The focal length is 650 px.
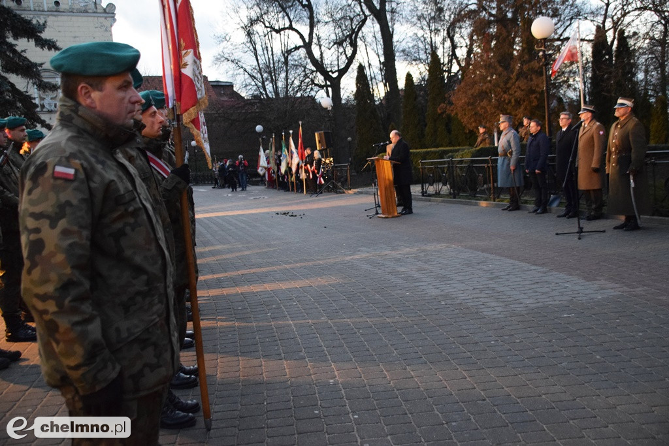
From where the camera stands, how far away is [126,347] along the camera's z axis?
241 cm

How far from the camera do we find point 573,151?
32.5 ft

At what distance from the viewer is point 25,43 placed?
5012 cm

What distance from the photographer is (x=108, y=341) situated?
236 cm

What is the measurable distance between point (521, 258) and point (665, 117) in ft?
86.4

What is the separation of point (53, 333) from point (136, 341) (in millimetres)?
310

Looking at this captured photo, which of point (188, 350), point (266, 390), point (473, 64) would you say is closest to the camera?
point (266, 390)

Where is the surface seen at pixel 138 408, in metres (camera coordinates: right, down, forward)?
(-0.74, 0.70, 2.46)

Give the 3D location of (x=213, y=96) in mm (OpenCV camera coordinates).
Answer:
(-12671, -13323, 68562)

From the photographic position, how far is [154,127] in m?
4.62

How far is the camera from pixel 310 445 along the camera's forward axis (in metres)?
3.77

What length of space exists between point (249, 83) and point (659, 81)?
31359 millimetres

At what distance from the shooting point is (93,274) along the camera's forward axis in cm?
240

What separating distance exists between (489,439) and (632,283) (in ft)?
13.7

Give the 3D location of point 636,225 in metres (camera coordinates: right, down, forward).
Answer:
(4.95, 0.04, 10.69)

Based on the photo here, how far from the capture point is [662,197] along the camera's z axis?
11.6 m

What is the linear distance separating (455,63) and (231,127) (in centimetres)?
1941

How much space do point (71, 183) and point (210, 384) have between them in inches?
116

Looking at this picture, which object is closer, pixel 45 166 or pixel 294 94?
pixel 45 166

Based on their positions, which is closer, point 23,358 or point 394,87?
point 23,358

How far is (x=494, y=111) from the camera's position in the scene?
3341 cm

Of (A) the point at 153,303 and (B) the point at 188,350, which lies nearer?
(A) the point at 153,303

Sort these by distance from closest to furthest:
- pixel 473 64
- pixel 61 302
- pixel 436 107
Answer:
pixel 61 302, pixel 473 64, pixel 436 107
